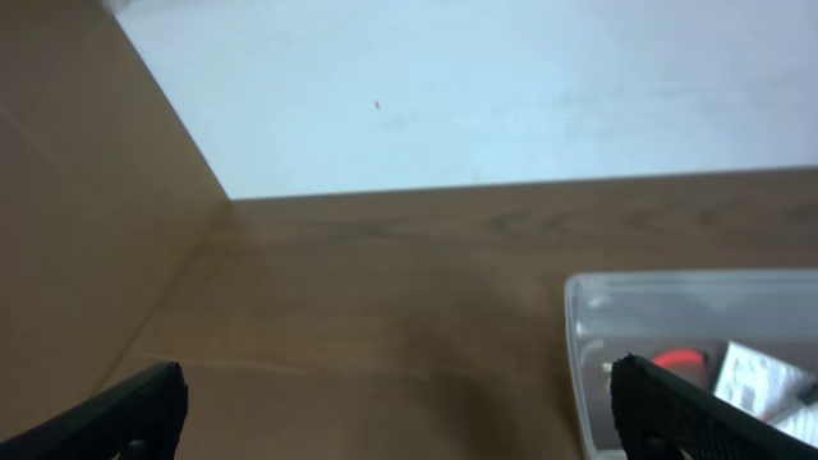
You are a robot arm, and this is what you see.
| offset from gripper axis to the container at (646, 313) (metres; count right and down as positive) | (0.258, 0.211) |
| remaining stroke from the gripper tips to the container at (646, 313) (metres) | 0.299 |
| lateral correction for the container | right |
